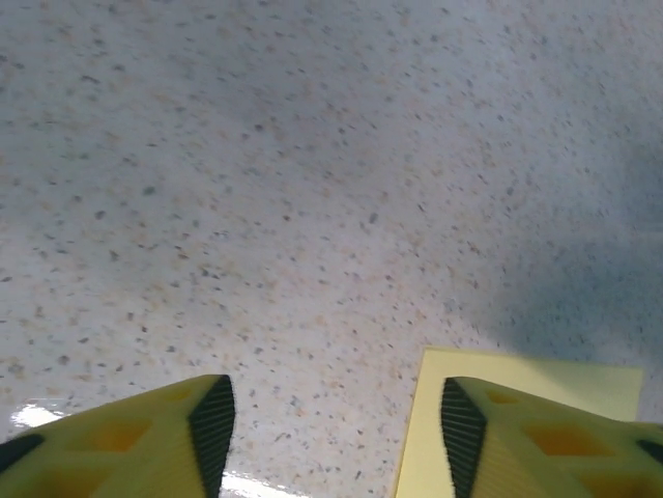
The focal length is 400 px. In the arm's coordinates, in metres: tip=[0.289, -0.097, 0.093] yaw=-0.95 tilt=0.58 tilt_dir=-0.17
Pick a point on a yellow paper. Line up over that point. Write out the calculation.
Yellow paper: at (602, 389)
Going straight down, the gripper lands at: (253, 316)
Gap right in the picture ≈ 0.229 m
Gap up in the picture ≈ -0.070 m
Picture right, in the arm's axes = (cos(yaw), sin(yaw)) = (cos(-0.95), sin(-0.95)) = (0.582, -0.813)
Picture up, in the arm's axes = (-sin(yaw), cos(yaw)) = (0.813, 0.582)
Move = gap right * picture right + gap up * picture up = 0.229 * (0.582, -0.813) + (-0.070) * (0.813, 0.582) = (0.076, -0.227) m
Goal = tip + move = (0.289, -0.097) + (0.076, -0.227) = (0.365, -0.324) m
Length of the move = sqrt(0.076^2 + (-0.227)^2) = 0.239 m
Lined up already (within 0.02 m)? 0.239 >= 0.02, so no
